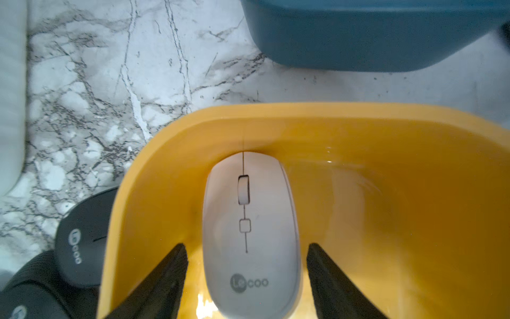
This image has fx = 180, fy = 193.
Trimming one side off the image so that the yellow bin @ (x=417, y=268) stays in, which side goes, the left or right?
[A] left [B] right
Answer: A
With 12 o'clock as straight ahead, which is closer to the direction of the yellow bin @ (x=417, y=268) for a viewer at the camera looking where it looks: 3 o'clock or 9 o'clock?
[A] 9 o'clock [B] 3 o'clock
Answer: B
